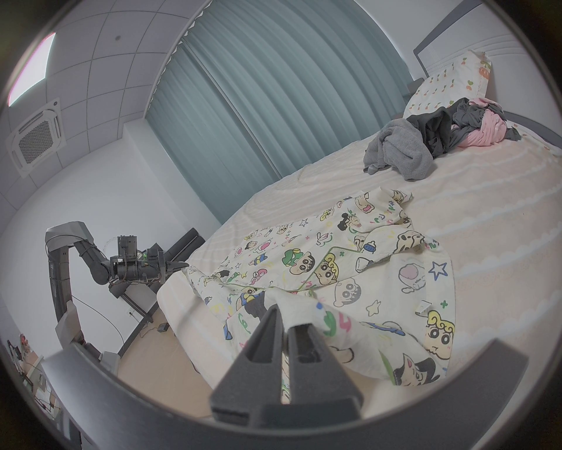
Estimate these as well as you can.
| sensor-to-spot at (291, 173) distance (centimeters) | 167 |
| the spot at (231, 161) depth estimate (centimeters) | 187 |
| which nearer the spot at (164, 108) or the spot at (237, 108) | spot at (237, 108) |
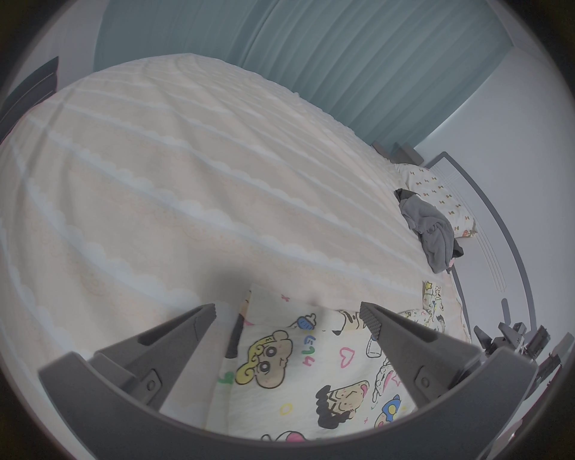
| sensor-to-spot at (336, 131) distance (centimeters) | 61 |
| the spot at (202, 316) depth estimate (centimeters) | 7 |
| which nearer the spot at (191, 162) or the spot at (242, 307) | spot at (242, 307) |
